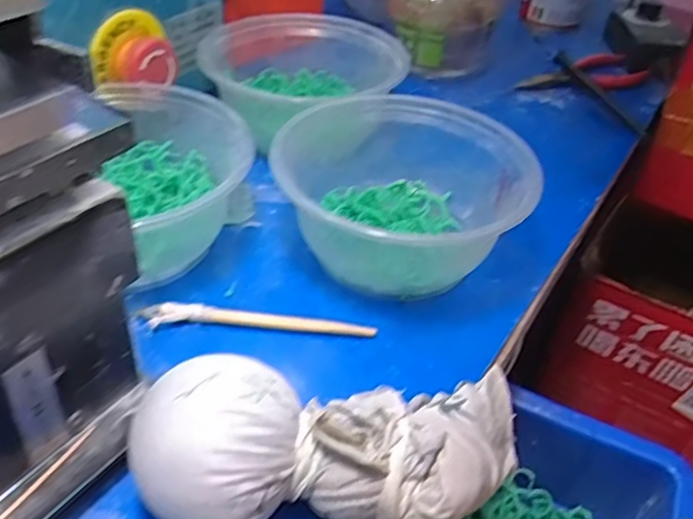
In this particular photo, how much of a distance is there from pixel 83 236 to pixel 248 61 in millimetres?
326

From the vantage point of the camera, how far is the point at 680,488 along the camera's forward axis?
34.4cm

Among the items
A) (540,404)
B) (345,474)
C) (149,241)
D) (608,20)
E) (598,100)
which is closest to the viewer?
(345,474)

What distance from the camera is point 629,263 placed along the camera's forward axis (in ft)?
2.338

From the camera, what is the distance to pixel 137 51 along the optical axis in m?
0.373

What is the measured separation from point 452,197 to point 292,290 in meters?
0.116

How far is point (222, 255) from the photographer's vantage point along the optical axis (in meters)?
0.358

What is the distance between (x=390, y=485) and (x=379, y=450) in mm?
12

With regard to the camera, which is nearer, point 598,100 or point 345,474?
point 345,474

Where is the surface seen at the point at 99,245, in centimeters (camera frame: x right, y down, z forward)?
(-8.0, -0.5, 21.0)

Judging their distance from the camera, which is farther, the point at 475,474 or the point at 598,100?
the point at 598,100

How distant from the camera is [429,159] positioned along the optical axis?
1.294 ft

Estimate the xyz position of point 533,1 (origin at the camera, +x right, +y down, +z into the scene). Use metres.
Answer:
(0.185, -0.254, 0.643)

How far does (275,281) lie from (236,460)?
0.472ft

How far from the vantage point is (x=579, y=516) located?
0.394 metres

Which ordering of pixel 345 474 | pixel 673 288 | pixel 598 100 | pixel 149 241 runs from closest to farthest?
pixel 345 474 → pixel 149 241 → pixel 598 100 → pixel 673 288

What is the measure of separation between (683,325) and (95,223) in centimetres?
45.3

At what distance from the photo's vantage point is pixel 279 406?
232 mm

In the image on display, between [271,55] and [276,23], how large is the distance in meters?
0.025

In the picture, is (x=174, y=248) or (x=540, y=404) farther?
(x=540, y=404)

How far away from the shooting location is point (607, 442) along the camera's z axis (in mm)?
358

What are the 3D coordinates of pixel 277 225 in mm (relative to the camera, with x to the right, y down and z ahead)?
(-41, -20, 383)

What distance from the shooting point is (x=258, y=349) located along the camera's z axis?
31.3 centimetres
